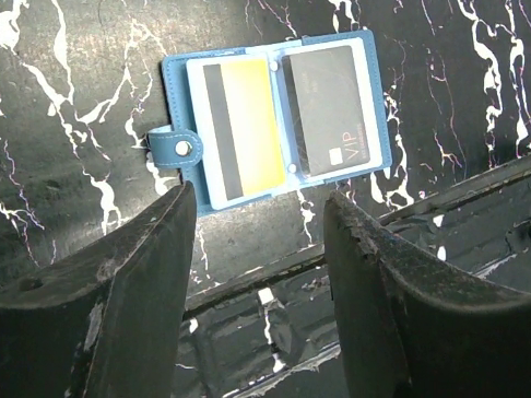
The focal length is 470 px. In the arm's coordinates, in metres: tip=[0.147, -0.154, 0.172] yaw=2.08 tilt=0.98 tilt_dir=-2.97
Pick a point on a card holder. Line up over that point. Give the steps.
Card holder: pixel (184, 147)
Spot straight below the gripper: (147, 173)
Error right in the image ≈ 0.015 m
Error up in the image ≈ 0.016 m
Image right, in the arm's axes = (cos(yaw), sin(yaw)) = (cos(2.08), sin(2.08)) = (-0.487, 0.873)
Image up, in the arm's axes = (-sin(yaw), cos(yaw)) = (-0.873, -0.487)
Move = error right * image right + error up * image up = 0.015 * (-0.487, 0.873) + 0.016 * (-0.873, -0.487) = (-0.021, 0.005) m
Goal = tip + move = (0.147, -0.154) + (-0.021, 0.005) = (0.126, -0.149) m
Length of the move = sqrt((-0.021)^2 + 0.005^2) = 0.022 m
Lined up already (within 0.02 m)? 0.022 >= 0.02, so no
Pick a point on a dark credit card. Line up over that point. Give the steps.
Dark credit card: pixel (321, 80)
Spot straight below the gripper: (147, 173)
Error right in the image ≈ 0.116 m
Error up in the image ≈ 0.062 m
Image right, in the arm's axes = (cos(yaw), sin(yaw)) = (cos(2.08), sin(2.08)) = (-0.487, 0.873)
Image up, in the arm's axes = (-sin(yaw), cos(yaw)) = (-0.873, -0.487)
Move = error right * image right + error up * image up = 0.116 * (-0.487, 0.873) + 0.062 * (-0.873, -0.487) = (-0.111, 0.071) m
Goal = tip + move = (0.147, -0.154) + (-0.111, 0.071) = (0.036, -0.083) m
Length of the move = sqrt((-0.111)^2 + 0.071^2) = 0.132 m
Lined up already (within 0.02 m)? 0.132 >= 0.02, so no
